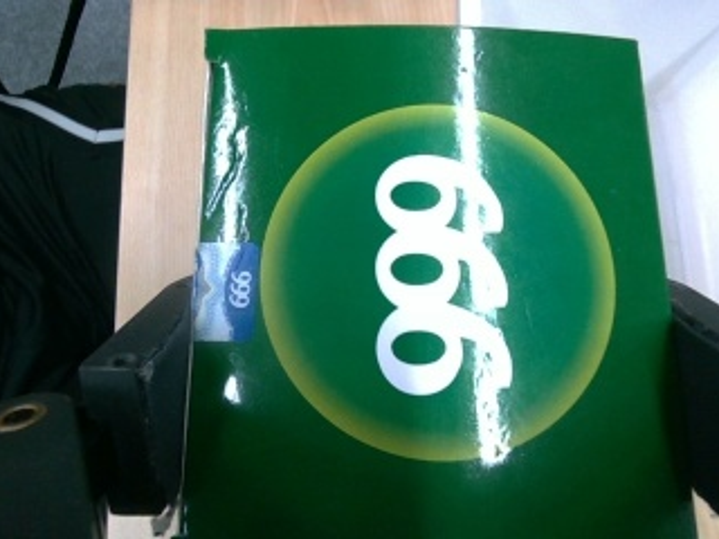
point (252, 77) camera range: 8.4 cm
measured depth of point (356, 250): 7.9 cm
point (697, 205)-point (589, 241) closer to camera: Point (589, 241)
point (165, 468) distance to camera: 7.2 cm
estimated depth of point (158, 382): 6.8 cm
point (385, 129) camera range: 8.2 cm
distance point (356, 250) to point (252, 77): 3.5 cm
